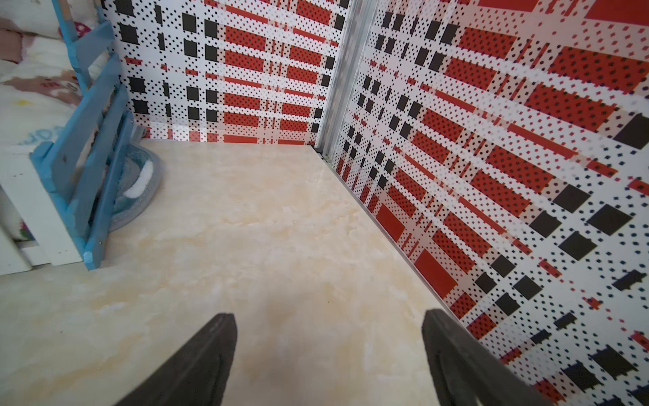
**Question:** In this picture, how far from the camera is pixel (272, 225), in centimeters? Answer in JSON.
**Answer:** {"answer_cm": 31.8}

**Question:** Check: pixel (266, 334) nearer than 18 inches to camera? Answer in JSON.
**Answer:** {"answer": true}

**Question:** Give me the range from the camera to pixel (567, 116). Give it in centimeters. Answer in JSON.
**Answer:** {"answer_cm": 23.2}

